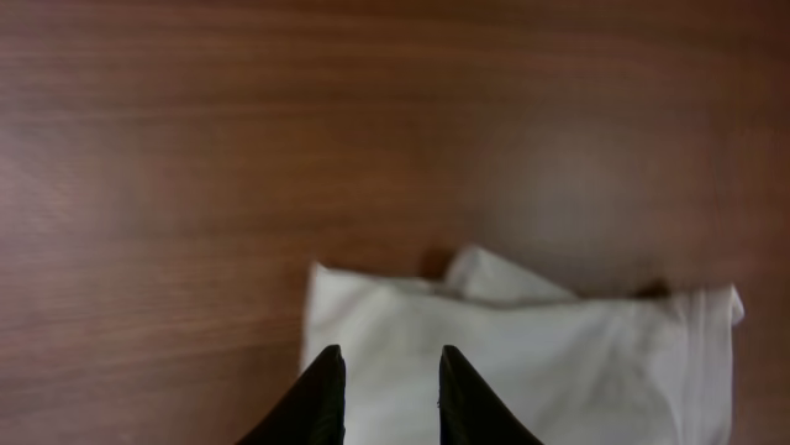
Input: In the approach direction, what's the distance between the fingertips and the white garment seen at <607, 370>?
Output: The white garment seen at <607, 370> lies ahead of the gripper tips, along the gripper axis, by 10.9 cm.
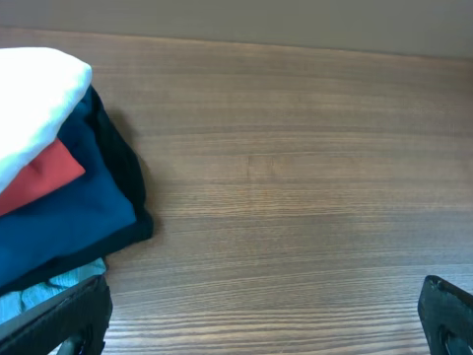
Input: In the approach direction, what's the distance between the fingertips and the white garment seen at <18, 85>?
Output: The white garment seen at <18, 85> lies ahead of the gripper tips, along the gripper axis, by 20.4 cm.
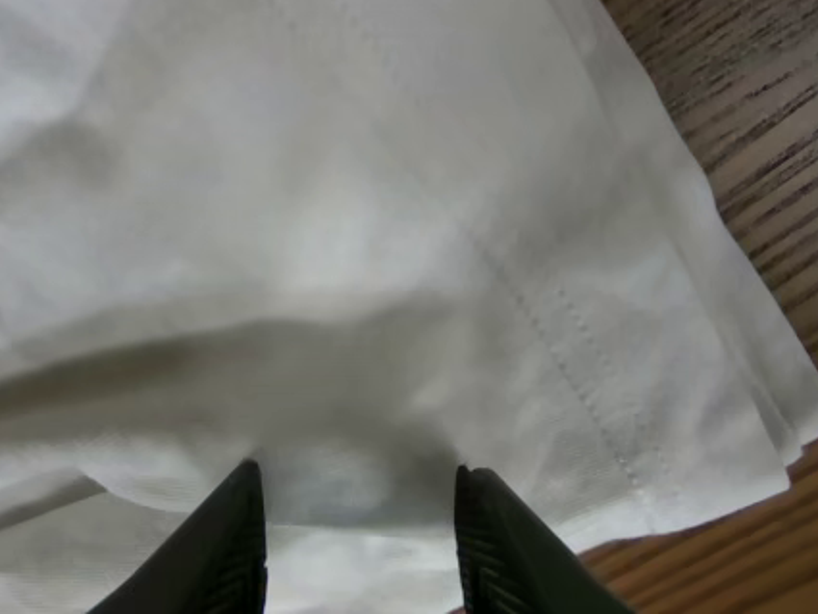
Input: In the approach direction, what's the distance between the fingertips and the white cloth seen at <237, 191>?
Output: The white cloth seen at <237, 191> lies ahead of the gripper tips, along the gripper axis, by 2.4 cm.
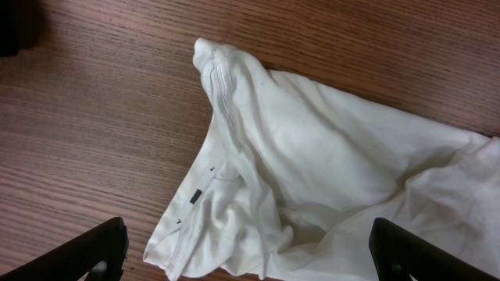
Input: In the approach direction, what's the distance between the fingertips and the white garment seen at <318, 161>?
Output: The white garment seen at <318, 161> lies ahead of the gripper tips, along the gripper axis, by 8.5 cm.
